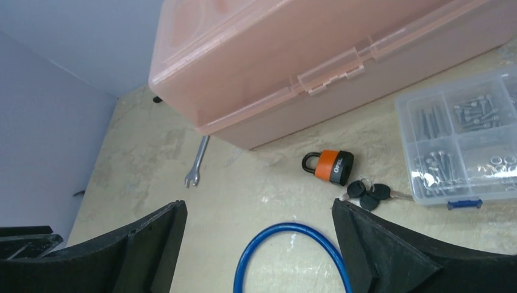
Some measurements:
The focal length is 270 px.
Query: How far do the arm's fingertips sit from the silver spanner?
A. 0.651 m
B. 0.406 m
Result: B
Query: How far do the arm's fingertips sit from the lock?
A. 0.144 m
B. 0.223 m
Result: B
